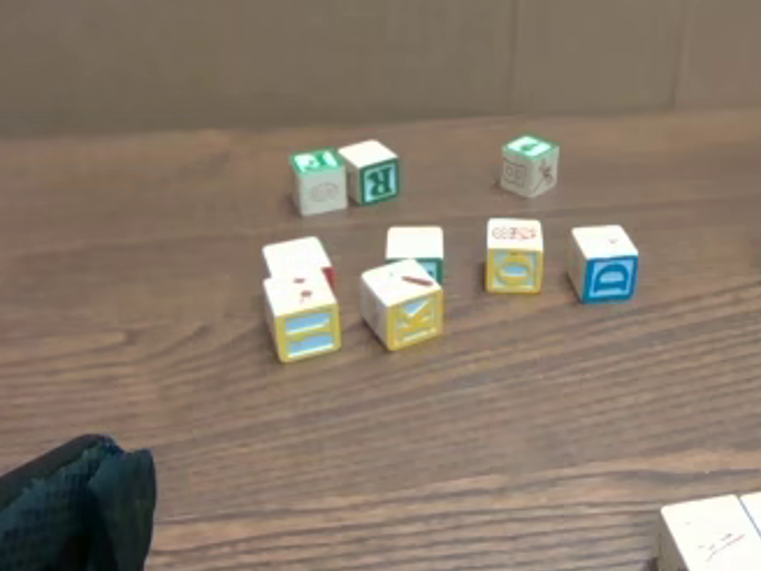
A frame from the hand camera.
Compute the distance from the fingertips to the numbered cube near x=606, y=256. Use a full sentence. Measured at the fingertips, my distance to the numbered cube near x=606, y=256 is 31.6cm.
